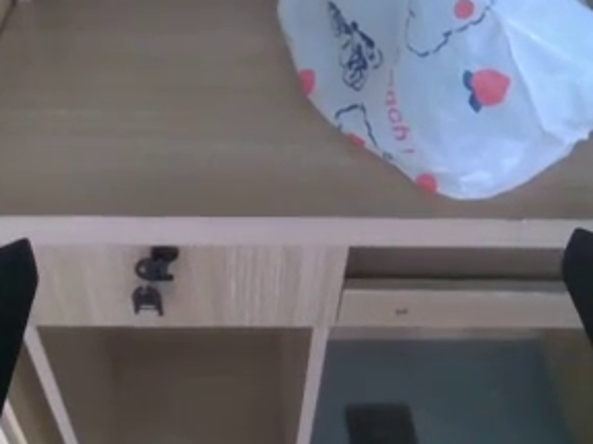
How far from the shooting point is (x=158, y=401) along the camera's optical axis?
2.983ft

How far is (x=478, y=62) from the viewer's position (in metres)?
0.403

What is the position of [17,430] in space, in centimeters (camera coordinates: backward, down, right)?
(-64.2, 21.2, -28.4)

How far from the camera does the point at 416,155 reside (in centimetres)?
44.5

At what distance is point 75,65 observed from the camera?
56.9 centimetres

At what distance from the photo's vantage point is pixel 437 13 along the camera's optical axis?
404 millimetres

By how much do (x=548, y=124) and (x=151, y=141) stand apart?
27.2 cm

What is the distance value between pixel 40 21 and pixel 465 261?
43.1cm

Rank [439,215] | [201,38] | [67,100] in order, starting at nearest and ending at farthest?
[439,215]
[67,100]
[201,38]

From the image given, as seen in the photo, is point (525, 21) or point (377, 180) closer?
point (525, 21)

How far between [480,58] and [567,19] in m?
0.047

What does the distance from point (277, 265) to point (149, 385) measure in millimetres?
502

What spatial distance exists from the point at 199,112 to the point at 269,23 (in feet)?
0.475

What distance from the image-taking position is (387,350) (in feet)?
3.726

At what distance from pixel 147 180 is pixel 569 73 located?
27.4cm

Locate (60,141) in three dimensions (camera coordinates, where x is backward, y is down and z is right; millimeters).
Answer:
(-500, -60, -178)

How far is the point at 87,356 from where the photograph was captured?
2.415ft

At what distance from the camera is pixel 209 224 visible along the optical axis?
0.458 m

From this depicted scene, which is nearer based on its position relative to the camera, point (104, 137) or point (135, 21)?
point (104, 137)

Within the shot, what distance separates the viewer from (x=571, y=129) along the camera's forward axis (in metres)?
0.429

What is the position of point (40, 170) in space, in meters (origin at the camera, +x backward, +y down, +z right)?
(-0.476, -0.037, -0.186)

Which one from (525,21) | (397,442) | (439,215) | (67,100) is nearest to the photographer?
(525,21)

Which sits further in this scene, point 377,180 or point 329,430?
point 329,430
